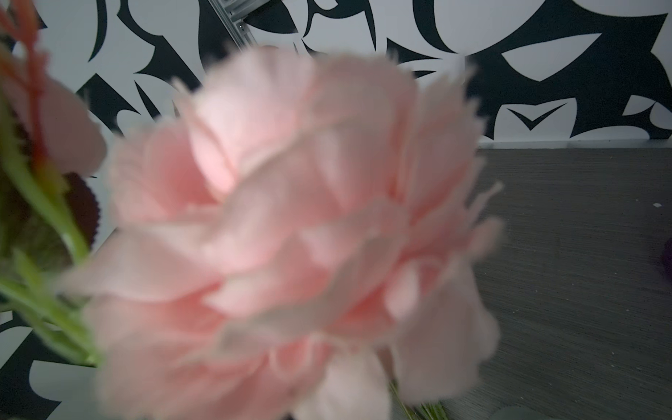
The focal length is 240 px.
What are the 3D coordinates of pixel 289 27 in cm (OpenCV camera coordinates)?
(-11.0, -39.5, 56.7)

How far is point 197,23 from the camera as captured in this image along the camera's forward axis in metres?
0.542

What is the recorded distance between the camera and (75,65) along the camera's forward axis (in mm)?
406

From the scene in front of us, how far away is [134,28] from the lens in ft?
1.506

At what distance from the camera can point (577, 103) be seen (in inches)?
18.05

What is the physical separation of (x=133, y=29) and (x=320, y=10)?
0.366 metres

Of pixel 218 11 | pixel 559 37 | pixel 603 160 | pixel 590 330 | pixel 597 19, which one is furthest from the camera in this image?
pixel 218 11

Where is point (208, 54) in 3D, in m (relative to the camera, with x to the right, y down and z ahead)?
(-0.305, -0.348, 0.574)

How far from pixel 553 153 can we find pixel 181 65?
788mm

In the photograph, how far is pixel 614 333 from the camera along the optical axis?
327 millimetres

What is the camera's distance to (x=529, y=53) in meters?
0.434

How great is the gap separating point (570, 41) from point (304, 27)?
48.1 centimetres

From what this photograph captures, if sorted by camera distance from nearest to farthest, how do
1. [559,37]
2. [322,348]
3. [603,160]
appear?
[322,348]
[559,37]
[603,160]

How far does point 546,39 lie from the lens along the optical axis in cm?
41.1

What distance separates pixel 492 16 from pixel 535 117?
20.5 cm

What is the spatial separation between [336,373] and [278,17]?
2.234 ft

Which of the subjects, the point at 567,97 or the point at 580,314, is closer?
the point at 580,314

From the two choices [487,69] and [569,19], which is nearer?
[569,19]

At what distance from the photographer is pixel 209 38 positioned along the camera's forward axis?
0.568 metres

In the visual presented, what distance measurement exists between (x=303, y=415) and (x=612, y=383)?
440mm

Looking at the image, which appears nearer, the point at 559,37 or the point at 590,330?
the point at 590,330

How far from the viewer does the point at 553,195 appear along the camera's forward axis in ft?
1.468

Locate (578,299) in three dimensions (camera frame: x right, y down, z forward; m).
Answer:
(0.337, 0.117, 0.357)
